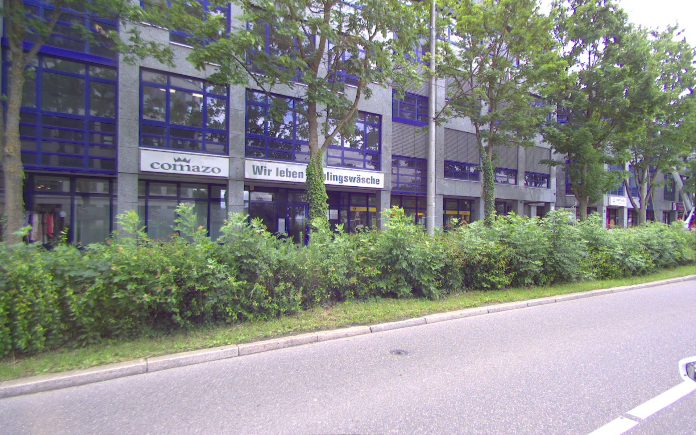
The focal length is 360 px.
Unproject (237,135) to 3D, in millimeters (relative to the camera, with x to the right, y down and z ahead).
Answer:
(-4555, -3312, 14443)

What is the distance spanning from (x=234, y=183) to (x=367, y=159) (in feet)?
22.1

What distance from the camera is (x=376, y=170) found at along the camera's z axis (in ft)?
58.5

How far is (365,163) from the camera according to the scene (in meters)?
17.9

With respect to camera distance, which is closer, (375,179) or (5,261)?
(5,261)

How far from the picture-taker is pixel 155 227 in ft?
51.4

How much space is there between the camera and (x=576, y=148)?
17869 millimetres

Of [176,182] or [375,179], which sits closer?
[176,182]

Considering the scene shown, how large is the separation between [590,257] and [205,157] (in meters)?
13.3

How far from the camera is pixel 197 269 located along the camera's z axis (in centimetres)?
466

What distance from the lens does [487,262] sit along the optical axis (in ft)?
25.6

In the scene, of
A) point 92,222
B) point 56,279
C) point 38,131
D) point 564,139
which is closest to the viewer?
point 56,279

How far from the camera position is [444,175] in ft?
67.0

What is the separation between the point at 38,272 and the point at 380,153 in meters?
15.6

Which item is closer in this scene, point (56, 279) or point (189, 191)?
point (56, 279)

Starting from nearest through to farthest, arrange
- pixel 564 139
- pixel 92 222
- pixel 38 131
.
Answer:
pixel 38 131, pixel 92 222, pixel 564 139

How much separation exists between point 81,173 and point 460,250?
1465 cm

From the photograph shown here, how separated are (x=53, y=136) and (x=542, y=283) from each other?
51.2 ft

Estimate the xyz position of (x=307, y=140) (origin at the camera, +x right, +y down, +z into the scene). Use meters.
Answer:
(-1.39, -2.50, 11.61)

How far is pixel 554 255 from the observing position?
8.51 m

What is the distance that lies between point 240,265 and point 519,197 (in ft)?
76.2

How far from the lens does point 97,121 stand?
1251 cm

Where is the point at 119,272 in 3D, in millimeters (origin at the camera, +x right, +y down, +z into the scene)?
(-2655, 582, 4100)
